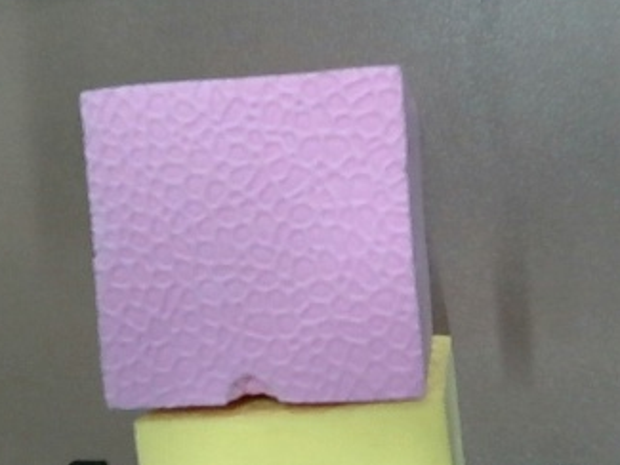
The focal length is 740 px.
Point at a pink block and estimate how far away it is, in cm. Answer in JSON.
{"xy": [258, 227], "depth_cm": 13.3}
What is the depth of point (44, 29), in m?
0.20
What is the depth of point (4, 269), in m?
0.20
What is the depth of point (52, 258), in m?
0.20
